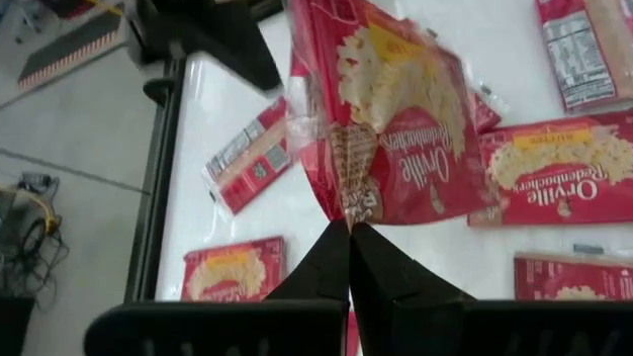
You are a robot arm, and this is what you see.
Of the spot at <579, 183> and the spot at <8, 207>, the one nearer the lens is the spot at <579, 183>.
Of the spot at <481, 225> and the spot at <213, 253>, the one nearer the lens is the spot at <481, 225>.
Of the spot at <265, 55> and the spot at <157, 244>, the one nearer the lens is the spot at <265, 55>.
